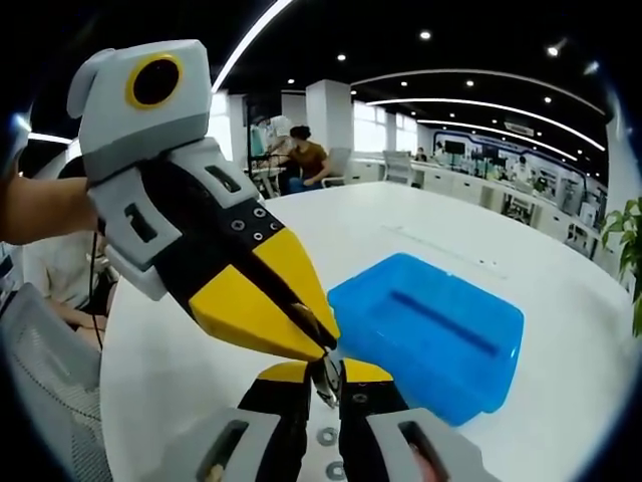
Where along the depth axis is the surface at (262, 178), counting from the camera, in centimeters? Roughly 211.9 cm from the viewpoint.
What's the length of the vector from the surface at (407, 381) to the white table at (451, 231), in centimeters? roughly 42.8 cm
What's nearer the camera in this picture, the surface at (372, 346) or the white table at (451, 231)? The nearer one is the surface at (372, 346).
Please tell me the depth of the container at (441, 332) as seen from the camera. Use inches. Looks like 7.5 in.
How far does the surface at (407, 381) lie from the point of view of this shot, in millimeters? Somewhere near 134 mm.
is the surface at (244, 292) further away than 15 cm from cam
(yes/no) no
